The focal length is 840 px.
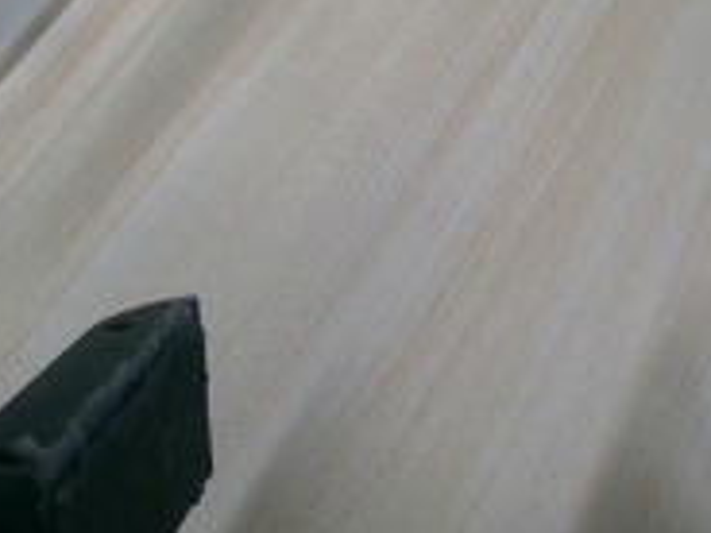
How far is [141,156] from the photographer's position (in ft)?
0.479

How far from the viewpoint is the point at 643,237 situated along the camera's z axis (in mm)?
137

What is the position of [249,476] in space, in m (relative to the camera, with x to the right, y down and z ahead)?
(-0.015, 0.030, 0.121)

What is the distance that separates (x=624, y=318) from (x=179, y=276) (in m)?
0.071

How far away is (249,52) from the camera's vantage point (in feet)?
0.511

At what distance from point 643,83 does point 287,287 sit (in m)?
0.076

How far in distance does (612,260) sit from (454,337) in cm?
3.0

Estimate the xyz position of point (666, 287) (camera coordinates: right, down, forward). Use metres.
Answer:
(0.051, 0.003, 0.133)

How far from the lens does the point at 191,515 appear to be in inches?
4.66

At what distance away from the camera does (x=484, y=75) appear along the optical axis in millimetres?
153

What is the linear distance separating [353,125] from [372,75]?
1.2 cm

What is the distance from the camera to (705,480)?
4.65 inches

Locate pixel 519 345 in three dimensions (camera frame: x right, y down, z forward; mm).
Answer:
(26, 12, 129)

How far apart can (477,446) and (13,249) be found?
7.9 centimetres

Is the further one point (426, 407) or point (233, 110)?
point (233, 110)

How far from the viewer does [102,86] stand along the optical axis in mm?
152

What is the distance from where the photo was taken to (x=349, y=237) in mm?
138

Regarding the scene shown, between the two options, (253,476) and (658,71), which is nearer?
(253,476)

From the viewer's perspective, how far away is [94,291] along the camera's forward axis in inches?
5.29

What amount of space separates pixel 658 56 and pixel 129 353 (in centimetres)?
11.9
